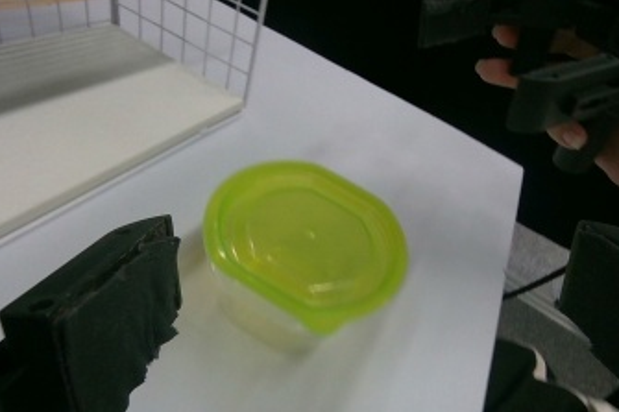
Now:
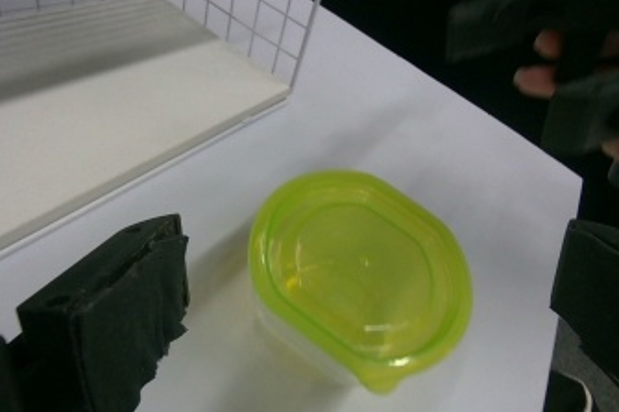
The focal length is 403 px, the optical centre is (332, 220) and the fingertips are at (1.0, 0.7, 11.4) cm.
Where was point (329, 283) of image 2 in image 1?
[281, 255]
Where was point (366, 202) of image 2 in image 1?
[310, 186]
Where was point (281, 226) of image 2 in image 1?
[232, 211]
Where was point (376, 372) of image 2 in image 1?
[322, 318]
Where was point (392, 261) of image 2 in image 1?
[336, 233]
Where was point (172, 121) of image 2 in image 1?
[134, 133]
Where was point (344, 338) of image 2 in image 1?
[297, 296]
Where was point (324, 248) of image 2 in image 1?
[273, 227]
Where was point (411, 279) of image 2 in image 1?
[352, 246]
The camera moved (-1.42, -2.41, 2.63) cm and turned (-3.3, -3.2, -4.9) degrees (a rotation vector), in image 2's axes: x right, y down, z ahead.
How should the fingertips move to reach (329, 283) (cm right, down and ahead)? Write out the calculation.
In image 1: (281, 255)
Lens distortion: small
Corrected for the turn = (281, 255) rotated by (3.3, 3.2, 4.9) degrees = (302, 228)
Shift in y = 228 - 283 = -55 px
Pixels from centre = 228 - 220 = 8 px
Depth = (focal length · move down - pixels from centre · move ahead) / shift = (403 · (-2.41) - 8 · 2.63) / (-55) = (-971.23 - 21.04) / (-55) = -992.27 / (-55) = 18.0 cm
Right of the camera = (x - centre x) · depth / focal length = (329 - 332) · 18.0 / 403 = -0.1 cm
Down from the camera = (y - centre y) · depth / focal length = (283 - 220) · 18.0 / 403 = 2.8 cm
Offset = (right, down, depth) - fingertips = (-0.1, 2.8, 18.0) - (1.0, 0.7, 11.4) = (-1.1, 2.1, 6.6) cm
Between the fingers? no
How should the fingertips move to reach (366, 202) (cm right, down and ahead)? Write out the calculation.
In image 1: (310, 186)
Lens distortion: small
Corrected for the turn = (310, 186) rotated by (3.3, 3.2, 4.9) degrees = (336, 162)
Shift in y = 162 - 202 = -40 px
Pixels from centre = 162 - 220 = -58 px
Depth = (focal length · move down - pixels from centre · move ahead) / shift = (403 · (-2.41) - (-58) · 2.63) / (-40) = (-971.23 - (-152.54)) / (-40) = -818.69 / (-40) = 20.5 cm
Right of the camera = (x - centre x) · depth / focal length = (366 - 332) · 20.5 / 403 = 1.7 cm
Down from the camera = (y - centre y) · depth / focal length = (202 - 220) · 20.5 / 403 = -0.9 cm
Offset = (right, down, depth) - fingertips = (1.7, -0.9, 20.5) - (1.0, 0.7, 11.4) = (0.7, -1.6, 9.1) cm
Between the fingers? no
